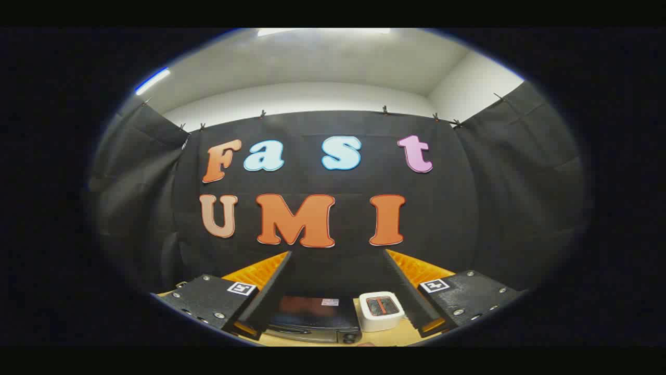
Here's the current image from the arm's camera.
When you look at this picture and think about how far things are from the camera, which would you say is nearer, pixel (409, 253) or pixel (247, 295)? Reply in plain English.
Pixel (247, 295) is in front.
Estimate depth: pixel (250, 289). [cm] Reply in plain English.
It's about 6.1 centimeters away.
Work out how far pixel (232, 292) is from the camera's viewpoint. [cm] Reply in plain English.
I'd estimate 5.4 centimeters.
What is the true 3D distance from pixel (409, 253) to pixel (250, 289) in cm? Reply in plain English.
Somewhere around 54.4 centimeters.
